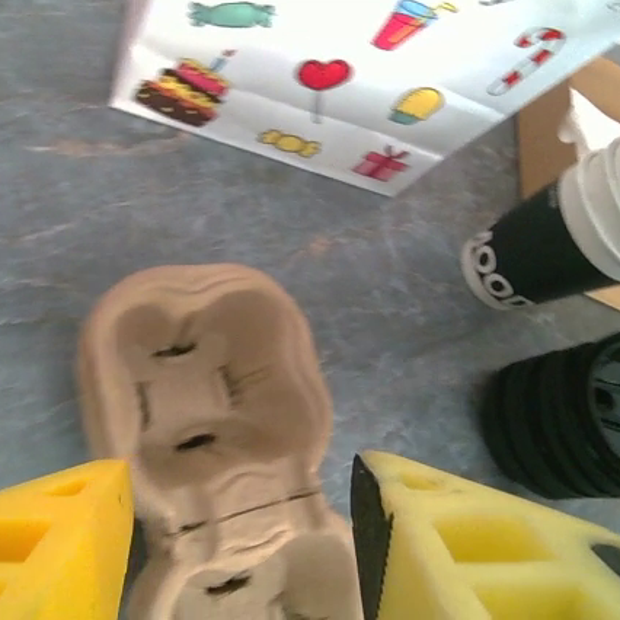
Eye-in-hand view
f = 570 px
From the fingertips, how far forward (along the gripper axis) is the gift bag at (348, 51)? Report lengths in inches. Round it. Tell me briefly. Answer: Approximately 10 inches.
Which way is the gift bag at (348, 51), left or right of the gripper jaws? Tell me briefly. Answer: Right, as far as I can tell.
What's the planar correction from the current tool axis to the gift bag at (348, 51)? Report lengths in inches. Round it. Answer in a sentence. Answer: Move the gripper 2 inches right and 2 inches up.
